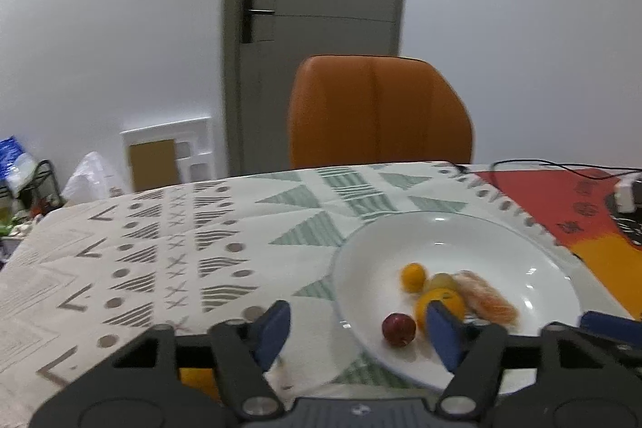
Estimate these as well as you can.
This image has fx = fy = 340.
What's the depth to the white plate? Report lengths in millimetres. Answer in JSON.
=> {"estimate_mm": 320}
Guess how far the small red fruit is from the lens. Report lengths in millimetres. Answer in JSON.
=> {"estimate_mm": 221}
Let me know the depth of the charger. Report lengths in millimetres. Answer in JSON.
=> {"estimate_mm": 453}
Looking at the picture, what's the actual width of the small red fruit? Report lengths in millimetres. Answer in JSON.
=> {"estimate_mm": 24}
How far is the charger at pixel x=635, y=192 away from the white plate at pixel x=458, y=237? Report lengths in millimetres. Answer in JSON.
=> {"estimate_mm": 427}
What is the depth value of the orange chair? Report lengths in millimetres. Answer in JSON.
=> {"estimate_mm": 771}
